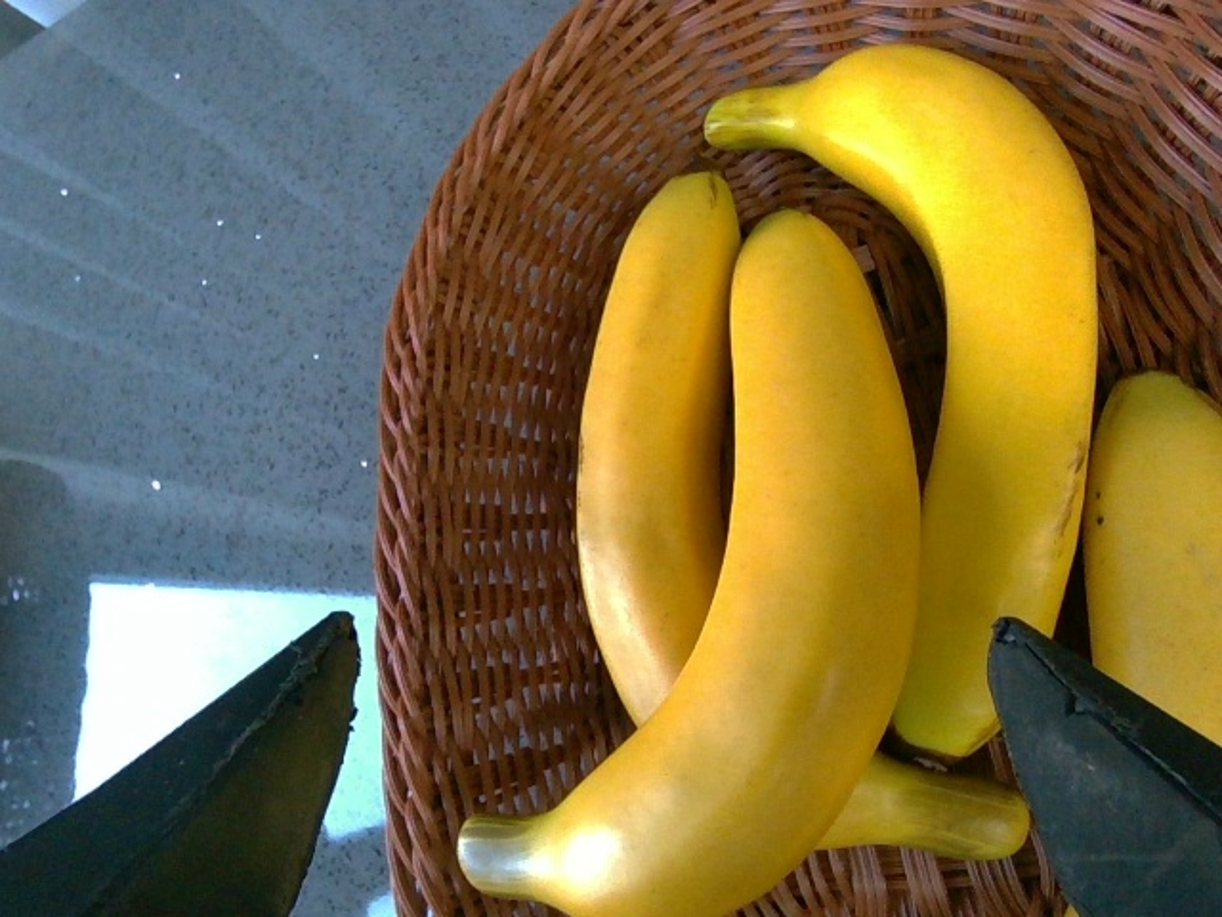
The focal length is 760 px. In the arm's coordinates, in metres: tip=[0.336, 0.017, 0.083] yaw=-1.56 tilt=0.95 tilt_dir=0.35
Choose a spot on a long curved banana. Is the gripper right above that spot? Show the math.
Long curved banana: pixel (732, 782)
Spot straight below the gripper: (767, 673)
Gap right in the image ≈ -0.008 m
Gap up in the image ≈ -0.019 m
Image right, in the arm's axes = (cos(yaw), sin(yaw)) = (cos(-1.56), sin(-1.56)) = (0.011, -1.000)
Image up, in the arm's axes = (-sin(yaw), cos(yaw)) = (1.000, 0.011)
Move = gap right × image right + gap up × image up = -0.008 × (0.011, -1.000) + (-0.019) × (1.000, 0.011) = (-0.019, 0.008) m
Target = tip + move = (0.336, 0.017) + (-0.019, 0.008) = (0.317, 0.025) m
Distance to move = √((-0.019)² + 0.008²) = 0.021 m
Lined up (within 0.02 m)? 0.021 ≥ 0.02, so no
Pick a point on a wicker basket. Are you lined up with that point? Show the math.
Wicker basket: pixel (503, 707)
Spot straight below the gripper: (767, 673)
Gap right in the image ≈ -0.085 m
Gap up in the image ≈ -0.004 m
Image right, in the arm's axes = (cos(yaw), sin(yaw)) = (cos(-1.56), sin(-1.56)) = (0.011, -1.000)
Image up, in the arm's axes = (-sin(yaw), cos(yaw)) = (1.000, 0.011)
Move = gap right × image right + gap up × image up = -0.085 × (0.011, -1.000) + (-0.004) × (1.000, 0.011) = (-0.005, 0.085) m
Target = tip + move = (0.336, 0.017) + (-0.005, 0.085) = (0.331, 0.102) m
Distance to move = √((-0.005)² + 0.085²) = 0.085 m
Lined up (within 0.02 m)? 0.085 ≥ 0.02, so no
